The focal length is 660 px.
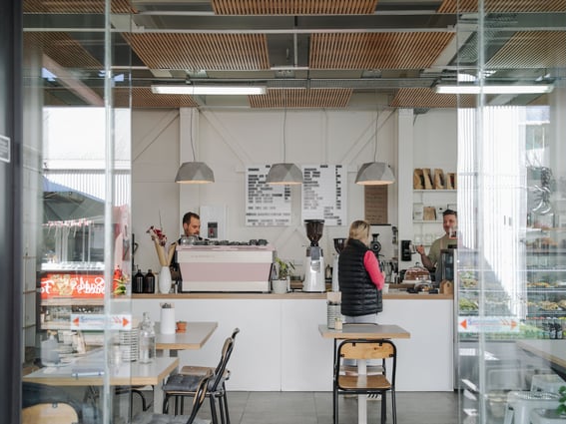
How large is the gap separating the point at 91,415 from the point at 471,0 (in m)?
2.46

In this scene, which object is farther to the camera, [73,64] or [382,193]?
[382,193]

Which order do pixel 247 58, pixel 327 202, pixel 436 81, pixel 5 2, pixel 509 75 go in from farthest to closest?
1. pixel 327 202
2. pixel 436 81
3. pixel 247 58
4. pixel 509 75
5. pixel 5 2

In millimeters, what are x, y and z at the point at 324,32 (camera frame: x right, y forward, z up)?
(369, 5800, 1581)

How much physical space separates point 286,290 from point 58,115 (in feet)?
14.8

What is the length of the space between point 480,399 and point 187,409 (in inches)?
149

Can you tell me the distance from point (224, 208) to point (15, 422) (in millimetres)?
7691

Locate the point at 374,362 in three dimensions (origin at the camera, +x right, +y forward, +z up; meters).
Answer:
(0.90, 6.47, -1.48)

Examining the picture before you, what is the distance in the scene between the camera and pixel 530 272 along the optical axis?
2576 mm

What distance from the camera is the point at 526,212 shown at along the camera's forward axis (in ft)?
8.51

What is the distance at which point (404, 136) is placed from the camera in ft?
31.4

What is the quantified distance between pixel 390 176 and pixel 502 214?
210 inches

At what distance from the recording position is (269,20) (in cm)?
801

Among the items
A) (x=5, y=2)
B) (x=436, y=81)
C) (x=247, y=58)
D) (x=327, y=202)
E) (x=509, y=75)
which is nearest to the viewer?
(x=5, y=2)

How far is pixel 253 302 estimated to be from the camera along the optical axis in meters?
6.63

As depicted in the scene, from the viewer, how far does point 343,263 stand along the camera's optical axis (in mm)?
5908

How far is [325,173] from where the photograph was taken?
979 centimetres

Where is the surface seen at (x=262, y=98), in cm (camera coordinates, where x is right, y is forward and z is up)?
(-27, 867, 149)

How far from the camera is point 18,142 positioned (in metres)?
2.26

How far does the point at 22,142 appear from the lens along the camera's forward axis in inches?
90.0

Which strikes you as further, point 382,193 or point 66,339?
point 382,193

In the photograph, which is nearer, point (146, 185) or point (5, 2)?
point (5, 2)

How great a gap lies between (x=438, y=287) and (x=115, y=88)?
17.1ft
